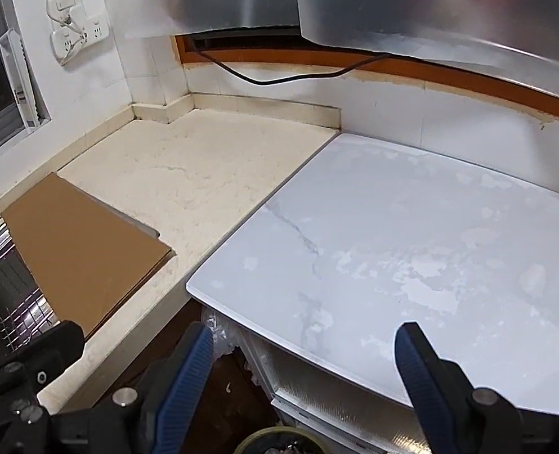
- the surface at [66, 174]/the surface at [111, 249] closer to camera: The surface at [111, 249]
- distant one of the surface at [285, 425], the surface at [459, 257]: The surface at [285, 425]
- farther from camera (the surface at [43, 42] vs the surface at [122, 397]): The surface at [43, 42]
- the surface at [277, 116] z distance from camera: 26 inches
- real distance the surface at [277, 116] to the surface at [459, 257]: 18 inches
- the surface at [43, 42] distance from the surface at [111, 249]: 21 inches
